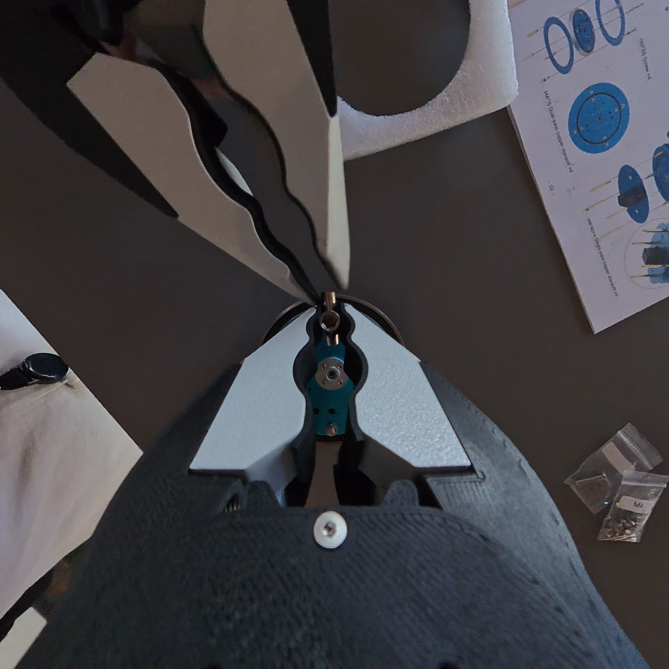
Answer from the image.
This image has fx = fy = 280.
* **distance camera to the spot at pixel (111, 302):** 185 millimeters
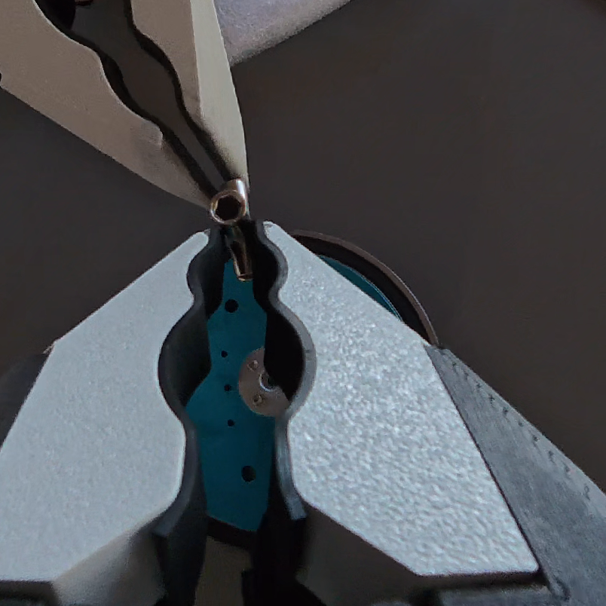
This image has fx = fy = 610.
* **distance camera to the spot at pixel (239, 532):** 169 millimeters
